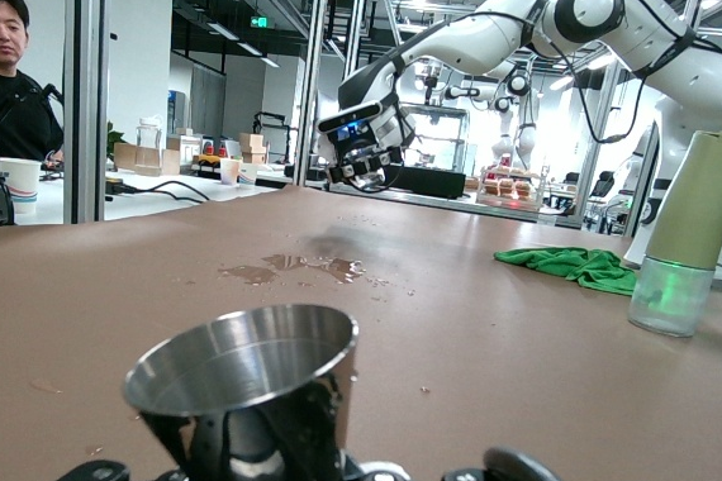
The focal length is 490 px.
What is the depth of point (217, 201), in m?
1.18
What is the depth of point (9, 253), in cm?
52.8
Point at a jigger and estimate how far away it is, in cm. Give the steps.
Location: (236, 431)
Endpoints: (149, 426), (343, 442)
Apparent size = sqrt((343 - 149)^2 + (442 - 426)^2) = 195 px
True size ≈ 3.9 cm
Distance = focal length * true size / apparent size = 490 * 3.9 / 195 = 9.8 cm
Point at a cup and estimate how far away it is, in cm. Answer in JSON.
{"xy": [22, 172], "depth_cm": 81.0}
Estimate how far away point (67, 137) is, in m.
0.65
